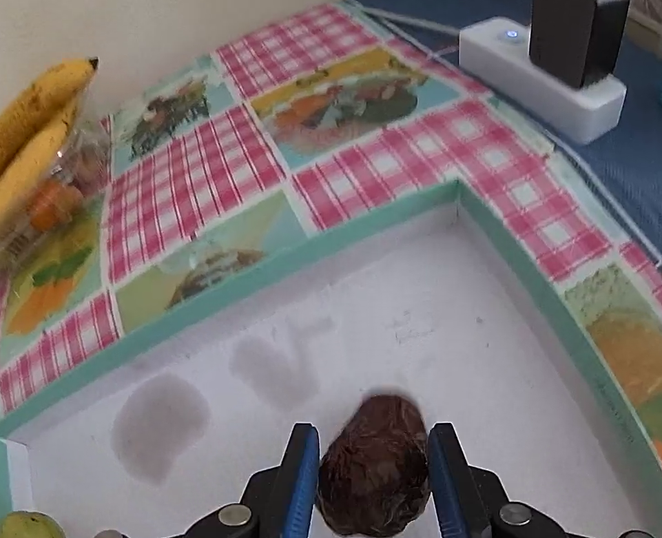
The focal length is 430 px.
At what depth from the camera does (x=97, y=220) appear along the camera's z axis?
0.28 metres

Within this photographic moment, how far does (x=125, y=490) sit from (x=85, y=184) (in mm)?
223

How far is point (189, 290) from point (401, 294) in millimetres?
110

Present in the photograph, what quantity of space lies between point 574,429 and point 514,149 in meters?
0.15

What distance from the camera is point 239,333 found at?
0.19 metres

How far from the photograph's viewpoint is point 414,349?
0.17m

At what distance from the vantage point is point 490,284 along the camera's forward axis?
17.5 cm

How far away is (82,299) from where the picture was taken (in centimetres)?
23.3

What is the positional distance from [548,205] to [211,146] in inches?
8.57

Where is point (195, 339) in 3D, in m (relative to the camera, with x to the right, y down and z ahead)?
(-0.064, 0.032, 0.191)

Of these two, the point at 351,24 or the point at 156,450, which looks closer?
the point at 156,450

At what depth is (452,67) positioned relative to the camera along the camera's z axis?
0.897 feet

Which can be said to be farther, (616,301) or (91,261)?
(91,261)

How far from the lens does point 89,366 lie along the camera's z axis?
0.582ft

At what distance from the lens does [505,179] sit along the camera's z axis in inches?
7.92

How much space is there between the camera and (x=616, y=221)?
0.18m

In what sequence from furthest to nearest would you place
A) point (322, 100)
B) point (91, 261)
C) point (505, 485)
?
point (322, 100), point (91, 261), point (505, 485)

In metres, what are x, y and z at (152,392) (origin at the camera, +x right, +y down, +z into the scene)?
(-0.089, 0.058, 0.190)

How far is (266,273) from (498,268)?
9.9cm

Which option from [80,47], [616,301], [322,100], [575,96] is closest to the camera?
[616,301]

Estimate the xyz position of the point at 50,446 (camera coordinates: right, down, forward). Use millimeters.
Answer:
(-166, 95, 190)

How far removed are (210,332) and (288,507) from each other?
12.7 cm

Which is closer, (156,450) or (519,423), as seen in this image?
(519,423)
